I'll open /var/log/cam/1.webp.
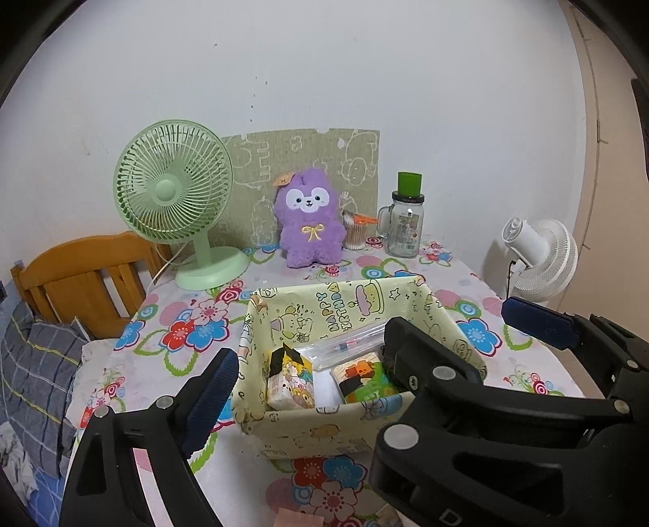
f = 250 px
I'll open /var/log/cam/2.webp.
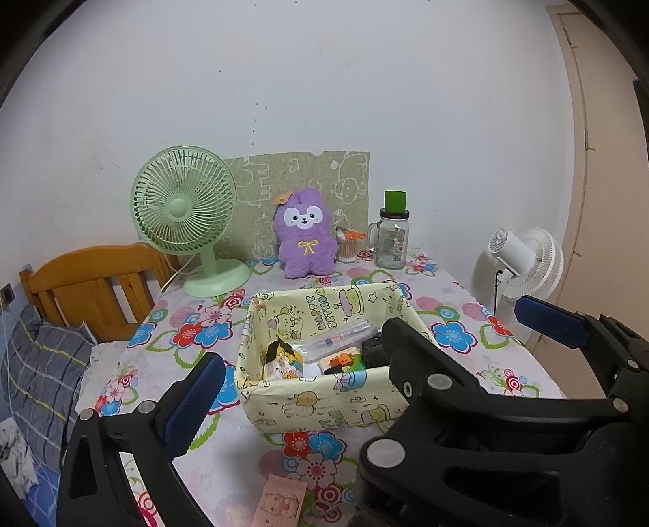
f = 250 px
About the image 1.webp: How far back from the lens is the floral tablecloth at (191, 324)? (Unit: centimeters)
36.0
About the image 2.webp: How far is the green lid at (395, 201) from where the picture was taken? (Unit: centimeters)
53.0
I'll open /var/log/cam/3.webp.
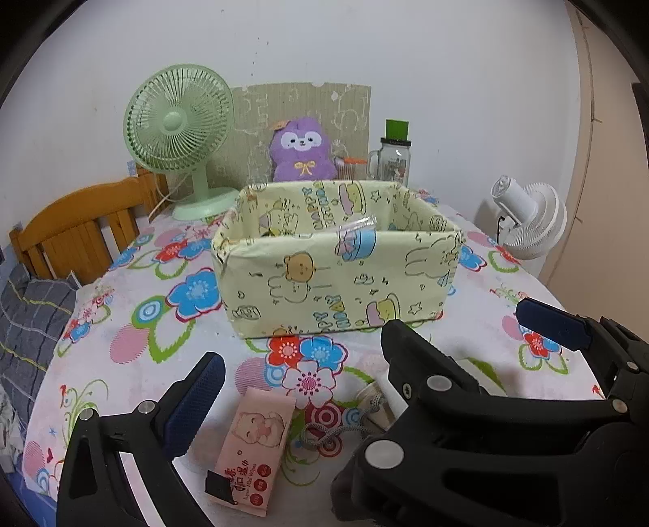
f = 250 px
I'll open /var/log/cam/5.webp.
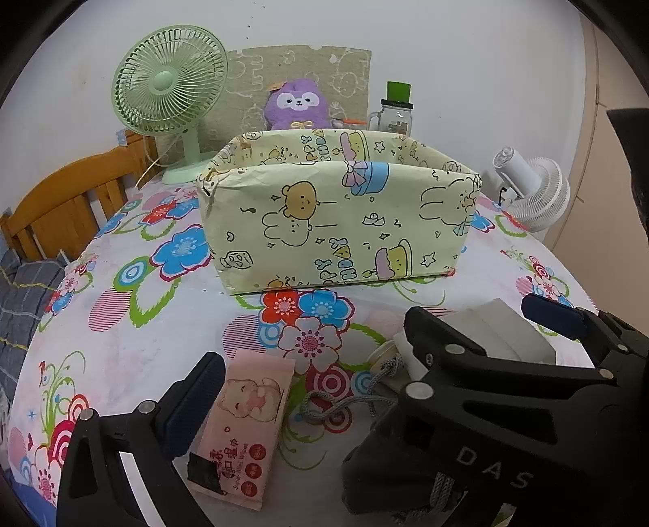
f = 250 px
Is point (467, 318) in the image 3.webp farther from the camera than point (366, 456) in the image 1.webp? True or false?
true
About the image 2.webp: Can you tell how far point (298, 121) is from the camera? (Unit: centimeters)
52.7
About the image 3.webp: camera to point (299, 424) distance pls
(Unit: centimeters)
15.5
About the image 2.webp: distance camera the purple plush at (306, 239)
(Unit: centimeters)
54.9
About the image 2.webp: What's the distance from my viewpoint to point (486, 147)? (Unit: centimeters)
60.9
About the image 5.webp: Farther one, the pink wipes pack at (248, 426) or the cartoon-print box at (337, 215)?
cartoon-print box
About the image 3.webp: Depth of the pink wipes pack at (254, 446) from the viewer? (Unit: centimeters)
13.1
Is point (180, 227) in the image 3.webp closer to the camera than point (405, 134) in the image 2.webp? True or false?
true
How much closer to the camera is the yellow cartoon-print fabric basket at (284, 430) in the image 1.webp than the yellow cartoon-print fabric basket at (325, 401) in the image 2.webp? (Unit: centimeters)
6.5
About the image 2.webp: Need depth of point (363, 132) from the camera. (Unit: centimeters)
56.4
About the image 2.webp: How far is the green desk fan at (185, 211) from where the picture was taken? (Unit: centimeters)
37.4
